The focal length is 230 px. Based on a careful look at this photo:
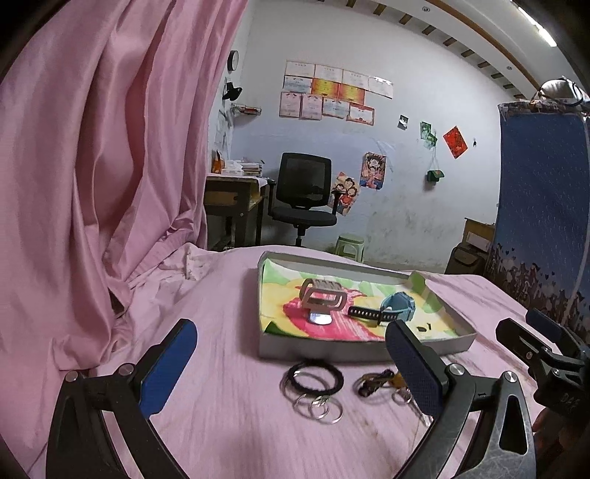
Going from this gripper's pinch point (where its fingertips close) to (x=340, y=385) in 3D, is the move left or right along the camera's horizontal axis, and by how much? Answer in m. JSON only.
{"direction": "right", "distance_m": 0.047}

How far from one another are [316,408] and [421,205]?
2.501 m

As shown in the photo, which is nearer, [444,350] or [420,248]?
[444,350]

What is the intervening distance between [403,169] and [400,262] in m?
1.007

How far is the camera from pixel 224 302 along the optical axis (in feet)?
0.997

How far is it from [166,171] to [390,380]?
80.7cm

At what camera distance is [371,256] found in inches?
90.05

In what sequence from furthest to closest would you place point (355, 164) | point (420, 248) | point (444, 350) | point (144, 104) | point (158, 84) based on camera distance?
point (420, 248), point (355, 164), point (158, 84), point (144, 104), point (444, 350)

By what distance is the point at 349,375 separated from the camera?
0.685 ft

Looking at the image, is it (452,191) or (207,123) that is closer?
(207,123)

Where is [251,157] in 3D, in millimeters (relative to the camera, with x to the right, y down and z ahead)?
(-370, -915, 1932)

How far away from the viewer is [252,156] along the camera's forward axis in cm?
193.1

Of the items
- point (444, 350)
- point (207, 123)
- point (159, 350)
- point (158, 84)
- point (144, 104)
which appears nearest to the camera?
point (159, 350)

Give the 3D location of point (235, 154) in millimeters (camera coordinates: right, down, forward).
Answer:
(-516, -951, 1912)

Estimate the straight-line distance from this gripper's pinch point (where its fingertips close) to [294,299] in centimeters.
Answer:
21.2

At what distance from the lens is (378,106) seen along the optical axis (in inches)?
70.78

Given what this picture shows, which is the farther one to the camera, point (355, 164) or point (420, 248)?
point (420, 248)

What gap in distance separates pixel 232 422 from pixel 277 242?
6.826 feet

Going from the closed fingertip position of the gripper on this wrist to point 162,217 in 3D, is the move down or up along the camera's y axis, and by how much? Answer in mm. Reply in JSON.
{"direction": "up", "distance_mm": 165}

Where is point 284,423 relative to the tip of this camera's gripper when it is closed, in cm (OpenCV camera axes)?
(-0.6, 9.5, 1.2)

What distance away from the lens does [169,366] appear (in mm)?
75

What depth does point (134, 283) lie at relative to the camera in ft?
1.623

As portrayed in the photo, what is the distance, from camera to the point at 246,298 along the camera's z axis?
32.3cm

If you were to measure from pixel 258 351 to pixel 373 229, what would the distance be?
7.218 feet

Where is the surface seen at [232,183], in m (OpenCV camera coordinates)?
(-0.256, -0.319, 0.929)

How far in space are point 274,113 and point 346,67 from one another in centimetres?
93.9

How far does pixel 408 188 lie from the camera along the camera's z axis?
2.071 metres
